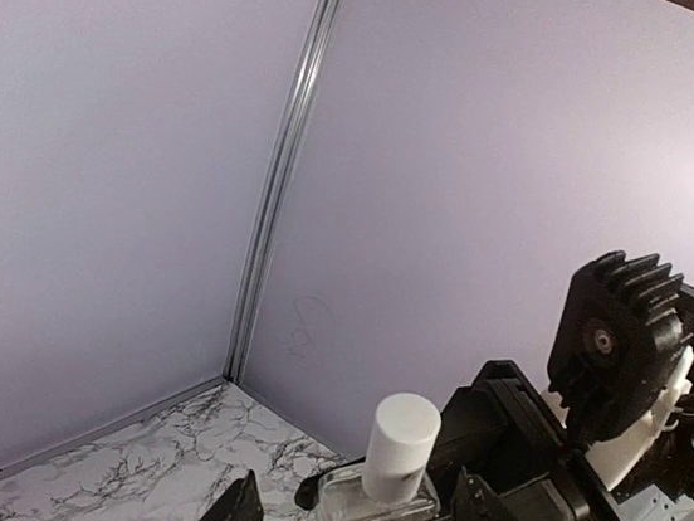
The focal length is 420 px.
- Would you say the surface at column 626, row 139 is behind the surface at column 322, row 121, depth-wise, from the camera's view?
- No
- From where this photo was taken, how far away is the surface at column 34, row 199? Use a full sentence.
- From where the picture was taken, the surface at column 34, row 199 is about 42.5 cm away.
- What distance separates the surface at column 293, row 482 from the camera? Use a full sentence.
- Relative to the camera, the surface at column 293, row 482 sits at a depth of 64.6 cm.
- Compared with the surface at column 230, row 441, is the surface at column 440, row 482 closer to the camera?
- Yes
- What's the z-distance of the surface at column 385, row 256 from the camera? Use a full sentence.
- The range from the camera to the surface at column 385, row 256 is 71.9 cm.
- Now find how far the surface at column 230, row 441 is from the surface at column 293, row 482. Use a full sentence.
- The estimated distance from the surface at column 230, row 441 to the surface at column 293, row 482 is 14.0 cm.
